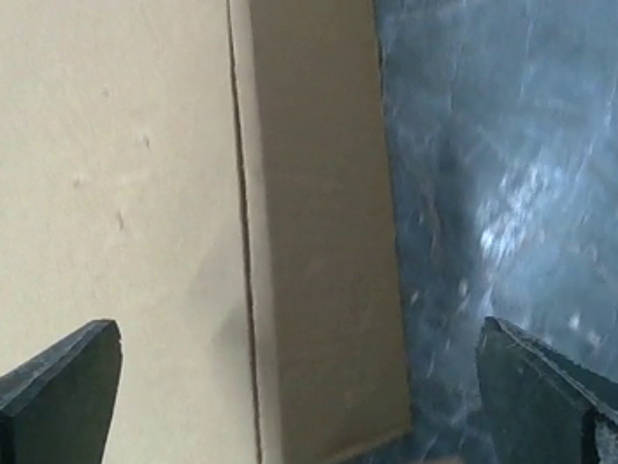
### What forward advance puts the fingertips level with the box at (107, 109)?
0.070 m

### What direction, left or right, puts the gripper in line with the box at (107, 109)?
Left

